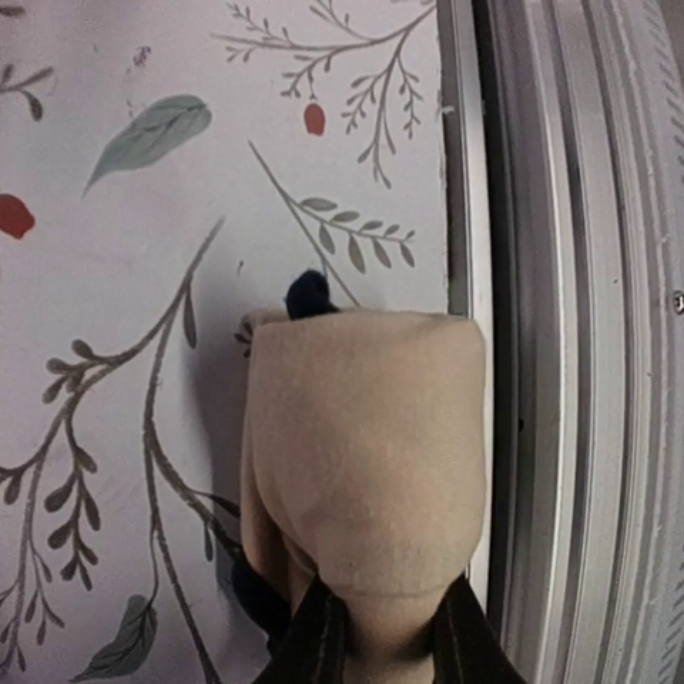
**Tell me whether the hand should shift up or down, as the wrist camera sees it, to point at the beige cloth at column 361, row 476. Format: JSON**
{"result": "up"}

